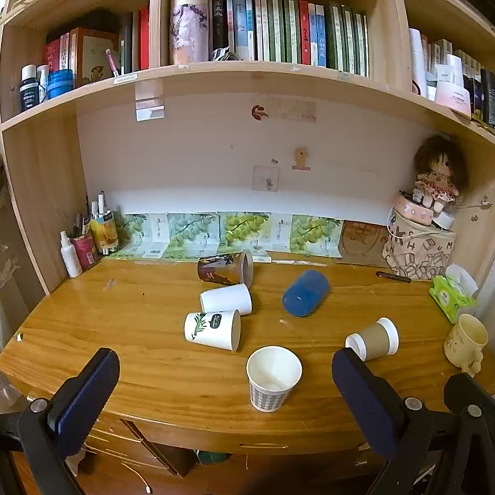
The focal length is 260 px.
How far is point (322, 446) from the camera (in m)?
0.346
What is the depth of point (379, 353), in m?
0.357
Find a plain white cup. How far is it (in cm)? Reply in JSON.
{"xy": [227, 299], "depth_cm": 46.5}
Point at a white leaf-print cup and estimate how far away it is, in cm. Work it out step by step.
Location: (213, 329)
Opposite edges: (212, 312), (212, 347)
Span in pixels = 347 − 312 = 35 px
Real span ≈ 5.8 cm
Distance from the camera = focal length × real span ÷ span in pixels = 260 × 5.8 ÷ 35 = 43.1 cm
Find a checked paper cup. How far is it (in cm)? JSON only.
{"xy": [273, 377], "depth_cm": 32.3}
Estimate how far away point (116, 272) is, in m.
0.631
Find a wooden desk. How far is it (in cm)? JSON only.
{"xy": [140, 373], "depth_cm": 38.4}
